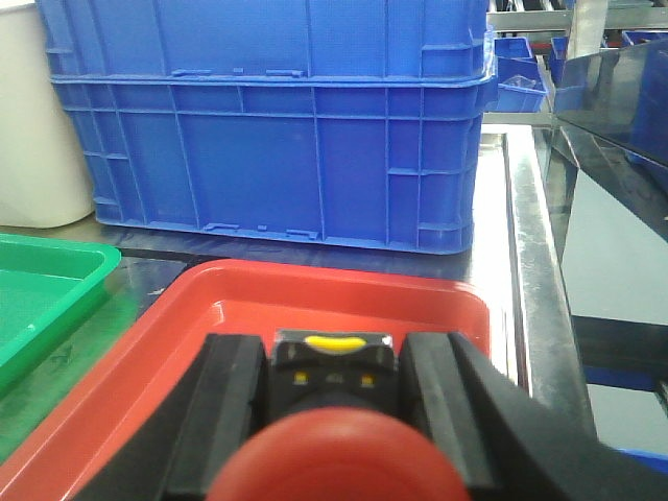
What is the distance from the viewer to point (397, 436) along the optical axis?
72 mm

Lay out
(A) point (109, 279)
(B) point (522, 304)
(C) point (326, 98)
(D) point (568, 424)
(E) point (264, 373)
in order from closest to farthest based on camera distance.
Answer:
(D) point (568, 424) < (E) point (264, 373) < (B) point (522, 304) < (C) point (326, 98) < (A) point (109, 279)

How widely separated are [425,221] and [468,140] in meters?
0.083

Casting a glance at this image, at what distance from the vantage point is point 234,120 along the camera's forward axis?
1.568 ft

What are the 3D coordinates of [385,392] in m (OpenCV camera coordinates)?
(0.011, 0.033, 0.106)

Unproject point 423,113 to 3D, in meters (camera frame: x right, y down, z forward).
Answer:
(0.074, -0.100, 0.427)

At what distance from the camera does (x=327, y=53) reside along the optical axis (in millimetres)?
429

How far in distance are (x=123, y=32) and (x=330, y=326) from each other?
32.1 centimetres

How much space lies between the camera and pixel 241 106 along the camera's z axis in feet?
1.528

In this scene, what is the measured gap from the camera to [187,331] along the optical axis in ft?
1.334

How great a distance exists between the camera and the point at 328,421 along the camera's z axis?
7.4 cm

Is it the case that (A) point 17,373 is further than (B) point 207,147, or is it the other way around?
(B) point 207,147

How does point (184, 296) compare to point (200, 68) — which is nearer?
point (184, 296)

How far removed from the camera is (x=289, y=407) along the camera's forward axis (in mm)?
101

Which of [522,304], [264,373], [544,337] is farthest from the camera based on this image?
[522,304]

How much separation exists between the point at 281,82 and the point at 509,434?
406 millimetres

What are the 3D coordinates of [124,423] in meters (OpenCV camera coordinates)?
(-0.134, 0.121, 0.334)

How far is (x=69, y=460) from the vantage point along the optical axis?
0.979 feet

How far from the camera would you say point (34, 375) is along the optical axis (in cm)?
37.9

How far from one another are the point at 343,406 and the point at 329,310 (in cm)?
31.9

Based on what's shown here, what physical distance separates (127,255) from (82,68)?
184mm

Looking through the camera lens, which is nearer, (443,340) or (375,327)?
(443,340)

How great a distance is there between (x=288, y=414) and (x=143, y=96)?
0.455 m
